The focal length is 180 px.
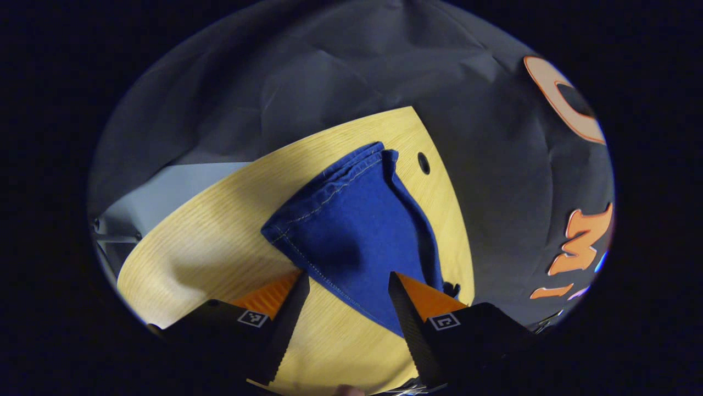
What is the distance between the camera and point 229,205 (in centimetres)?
10.9

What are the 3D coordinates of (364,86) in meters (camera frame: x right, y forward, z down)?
(0.038, 0.406, -0.379)

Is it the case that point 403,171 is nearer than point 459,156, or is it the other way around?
point 403,171

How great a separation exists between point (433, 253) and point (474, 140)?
14.24 inches

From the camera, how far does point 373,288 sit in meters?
0.196

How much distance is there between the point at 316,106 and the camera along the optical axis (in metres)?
0.482

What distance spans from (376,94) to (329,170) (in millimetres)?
419

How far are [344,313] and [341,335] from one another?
3.8 cm

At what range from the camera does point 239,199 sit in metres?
0.115

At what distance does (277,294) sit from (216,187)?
0.098 meters

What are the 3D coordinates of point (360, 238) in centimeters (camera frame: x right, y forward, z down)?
(1.0, 19.3, 4.7)

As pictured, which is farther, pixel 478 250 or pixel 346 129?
pixel 478 250

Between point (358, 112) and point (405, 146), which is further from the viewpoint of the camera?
point (358, 112)

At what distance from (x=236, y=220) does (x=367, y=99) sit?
51.4cm

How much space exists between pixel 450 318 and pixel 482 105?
0.499 meters

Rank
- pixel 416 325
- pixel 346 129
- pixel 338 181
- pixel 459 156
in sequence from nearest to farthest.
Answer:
pixel 416 325 → pixel 338 181 → pixel 346 129 → pixel 459 156

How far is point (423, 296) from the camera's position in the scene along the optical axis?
96 millimetres

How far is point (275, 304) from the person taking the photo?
0.081 m

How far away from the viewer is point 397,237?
243 millimetres

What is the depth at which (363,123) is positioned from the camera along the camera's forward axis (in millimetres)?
244

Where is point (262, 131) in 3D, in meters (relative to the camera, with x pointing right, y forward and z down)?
(-0.342, 0.565, -0.310)

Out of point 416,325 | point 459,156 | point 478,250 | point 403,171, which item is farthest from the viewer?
point 478,250

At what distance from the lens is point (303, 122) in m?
0.539
